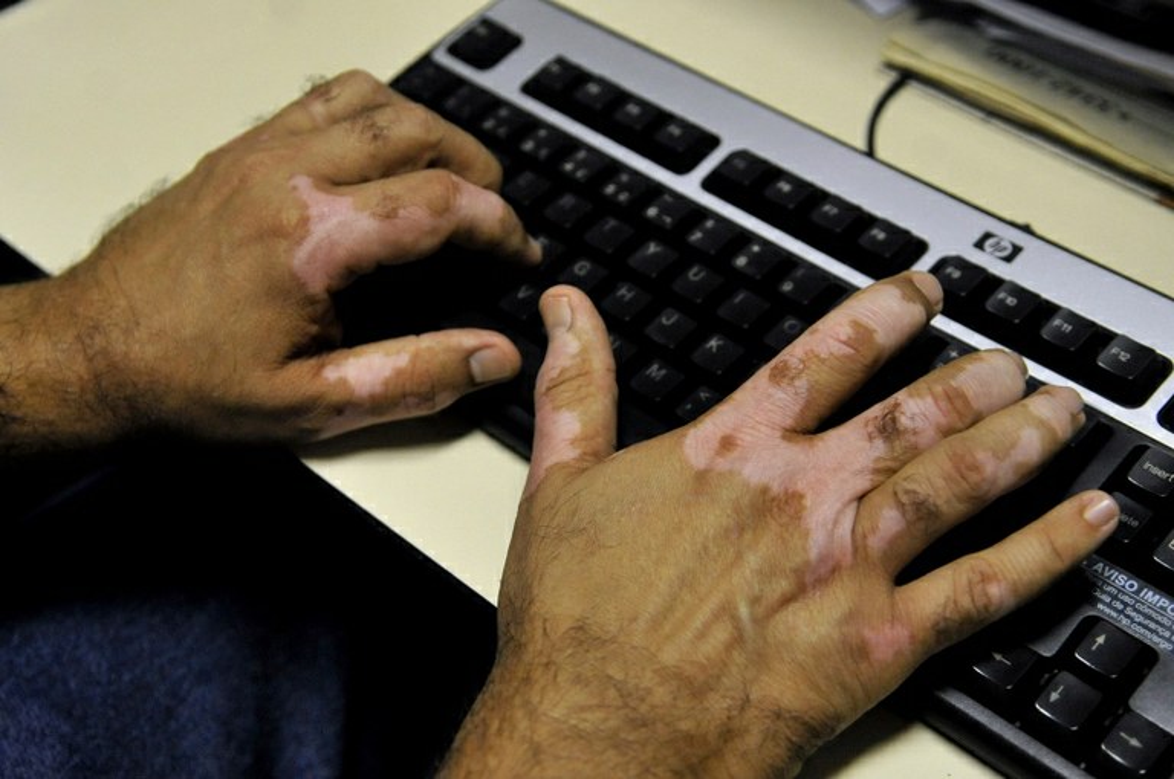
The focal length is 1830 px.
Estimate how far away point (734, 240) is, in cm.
56.1
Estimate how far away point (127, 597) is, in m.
0.669
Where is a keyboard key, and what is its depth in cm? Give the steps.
Position in the image: (485, 45)
Opposite edges: (450, 52), (518, 37)
Span in pixels = √((518 - 450)² + (52 - 37)²) = 70 px
Physical span ≈ 2.4 cm
Depth = focal length × physical span / span in pixels = 1830 × 2.4 / 70 = 62.7 cm
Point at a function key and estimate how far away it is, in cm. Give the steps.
Position in the image: (1128, 371)
Opposite edges: (1090, 373), (1170, 368)
Span in pixels = √((1170 - 1090)² + (373 - 368)²) = 80 px
Physical span ≈ 2.2 cm
Depth = focal length × physical span / span in pixels = 1830 × 2.2 / 80 = 50.3 cm
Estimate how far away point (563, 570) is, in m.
0.519
